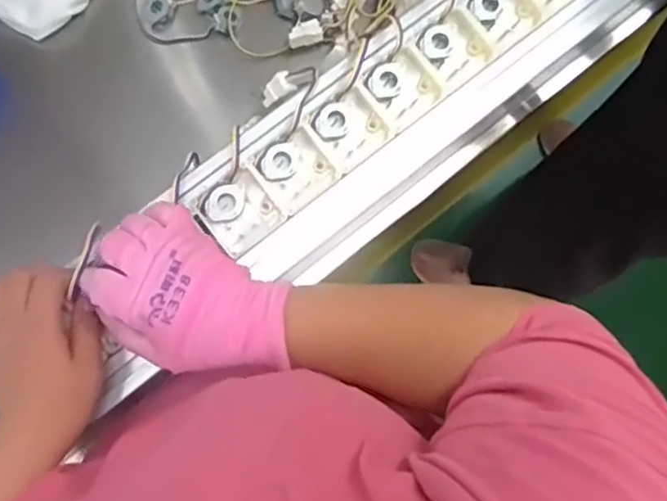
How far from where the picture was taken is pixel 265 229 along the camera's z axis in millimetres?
472

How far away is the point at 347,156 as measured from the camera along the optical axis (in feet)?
1.584

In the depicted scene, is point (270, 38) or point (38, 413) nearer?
point (38, 413)

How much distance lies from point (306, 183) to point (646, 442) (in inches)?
11.29

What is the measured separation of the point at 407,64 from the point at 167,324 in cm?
25.8

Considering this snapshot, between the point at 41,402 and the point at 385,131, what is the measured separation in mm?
295

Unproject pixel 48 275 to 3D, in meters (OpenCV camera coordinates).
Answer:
(-0.188, 0.015, 0.419)

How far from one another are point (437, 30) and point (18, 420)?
39.4 centimetres

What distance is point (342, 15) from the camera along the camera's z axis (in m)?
0.611

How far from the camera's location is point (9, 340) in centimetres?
41.2

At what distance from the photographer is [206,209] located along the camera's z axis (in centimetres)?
46.0

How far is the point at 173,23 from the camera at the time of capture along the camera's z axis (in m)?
0.631

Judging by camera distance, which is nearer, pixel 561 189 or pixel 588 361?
pixel 588 361

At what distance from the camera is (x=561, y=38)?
520 millimetres

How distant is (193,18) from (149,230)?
1.079 ft

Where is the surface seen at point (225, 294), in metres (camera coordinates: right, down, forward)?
(-0.068, 0.025, 0.403)

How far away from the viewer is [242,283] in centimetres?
41.1

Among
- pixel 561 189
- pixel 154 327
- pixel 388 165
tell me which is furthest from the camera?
pixel 561 189

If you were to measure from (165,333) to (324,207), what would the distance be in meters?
0.257

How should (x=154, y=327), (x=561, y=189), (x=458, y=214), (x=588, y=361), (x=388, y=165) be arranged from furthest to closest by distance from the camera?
1. (x=458, y=214)
2. (x=561, y=189)
3. (x=388, y=165)
4. (x=154, y=327)
5. (x=588, y=361)

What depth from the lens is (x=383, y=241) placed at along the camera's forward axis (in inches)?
53.61

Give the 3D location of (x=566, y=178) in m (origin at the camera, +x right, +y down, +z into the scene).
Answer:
(0.326, -0.106, 0.934)
